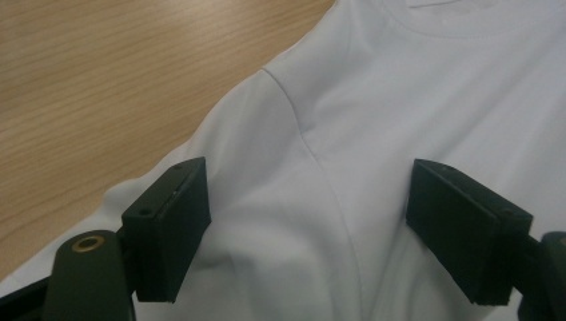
> the depth at the white cloth at column 413, row 86 (mm)? Roughly is fine. Return JSON.
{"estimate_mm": 116}
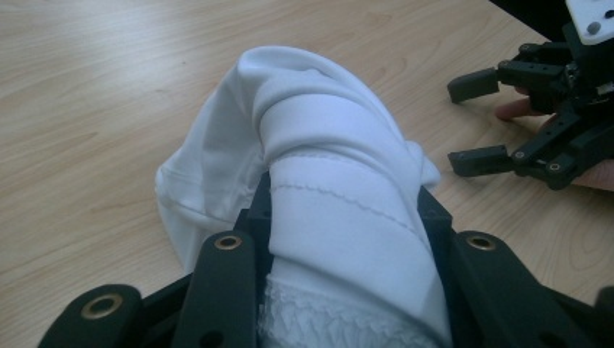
> the depth at the point at column 107, row 235 (mm)? Roughly is fine. Return JSON.
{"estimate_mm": 188}
